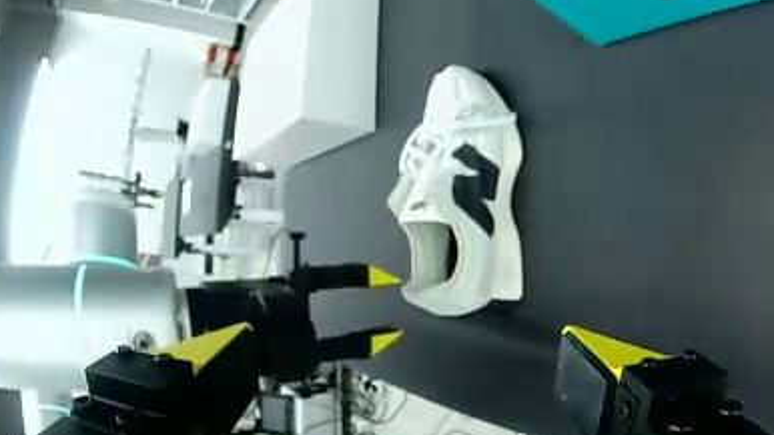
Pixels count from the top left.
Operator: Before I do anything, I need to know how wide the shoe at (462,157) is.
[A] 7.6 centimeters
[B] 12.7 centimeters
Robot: B
